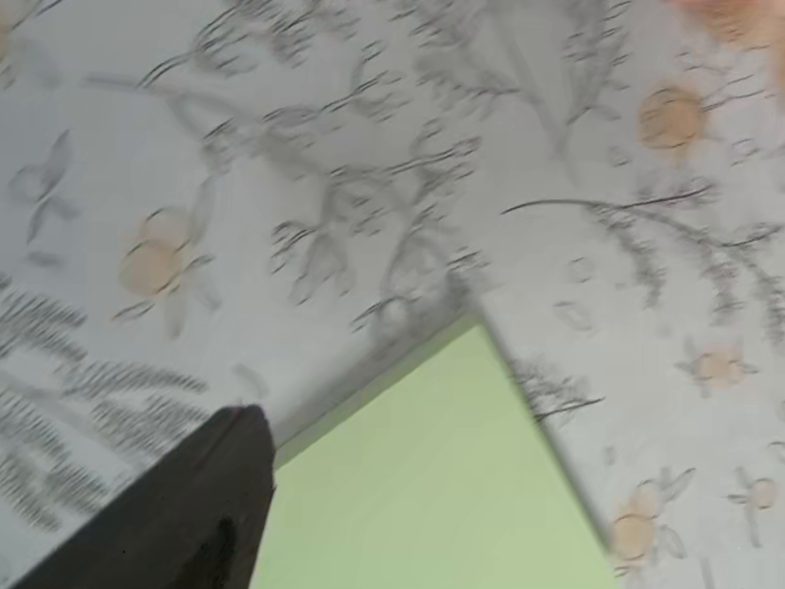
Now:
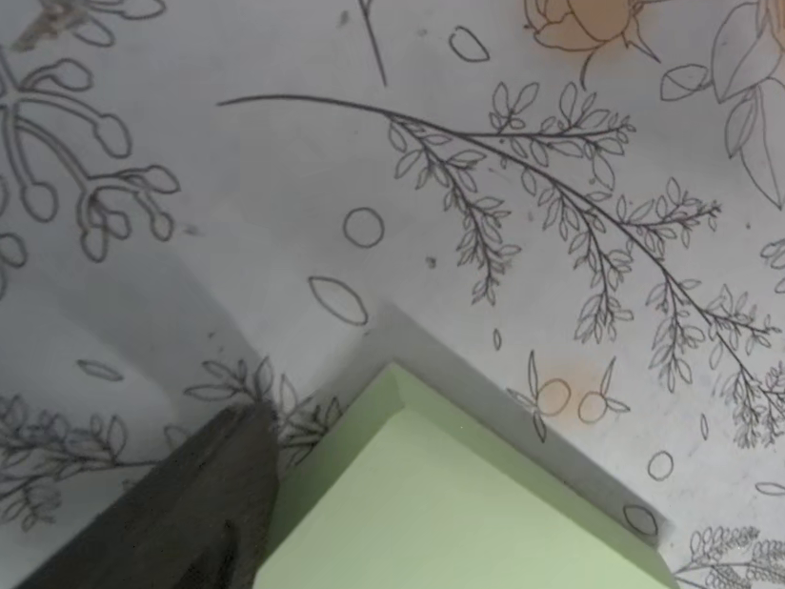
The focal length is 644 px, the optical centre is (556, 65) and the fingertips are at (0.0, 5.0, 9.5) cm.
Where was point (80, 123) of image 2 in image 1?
[442, 235]
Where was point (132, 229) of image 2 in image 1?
[470, 288]
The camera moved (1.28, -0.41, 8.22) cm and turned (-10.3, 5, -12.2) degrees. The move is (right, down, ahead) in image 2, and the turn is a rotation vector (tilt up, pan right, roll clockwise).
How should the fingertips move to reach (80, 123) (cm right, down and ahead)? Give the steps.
Match in image 1: (442, 235)
Lens distortion: small
Without the rotation = (442, 235) rotated by (10.3, -5, 12.2) degrees = (366, 85)
Disparity in x = 366 - 80 = 286 px
Pixels from centre = 366 - 556 = -190 px
Depth = (focal length * move right - pixels from centre * move ahead) / disparity = (644 * 1.28 - (-190) * 8.22) / 286 = (824.32 - (-1561.8)) / 286 = 2386.12 / 286 = 8.3 cm
Right of the camera = (x - centre x) * depth / focal length = (80 - 556) * 8.3 / 644 = -6.1 cm
Down from the camera = (y - centre y) * depth / focal length = (123 - 65) * 8.3 / 644 = 0.7 cm
From the fingertips = (right, down, depth) - fingertips = (-6.1, 0.7, 8.3) - (0.0, 5.0, 9.5) = (-6.1, -4.3, -1.2) cm
Between the fingers? no
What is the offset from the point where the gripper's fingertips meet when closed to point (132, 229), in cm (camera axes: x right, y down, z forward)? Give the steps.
Match in image 1: (470, 288)
Lens distortion: small
Without the rotation = (470, 288) rotated by (10.3, -5, 12.2) degrees = (385, 140)
Disparity in x = 385 - 132 = 253 px
Pixels from centre = 385 - 556 = -171 px
Depth = (focal length * move right - pixels from centre * move ahead) / disparity = (644 * 1.28 - (-171) * 8.22) / 253 = (824.32 - (-1405.62)) / 253 = 2229.94 / 253 = 8.8 cm
Right of the camera = (x - centre x) * depth / focal length = (132 - 556) * 8.8 / 644 = -5.8 cm
Down from the camera = (y - centre y) * depth / focal length = (229 - 65) * 8.8 / 644 = 2.2 cm
From the fingertips = (right, down, depth) - fingertips = (-5.8, 2.2, 8.8) - (0.0, 5.0, 9.5) = (-5.8, -2.8, -0.7) cm
Between the fingers? no
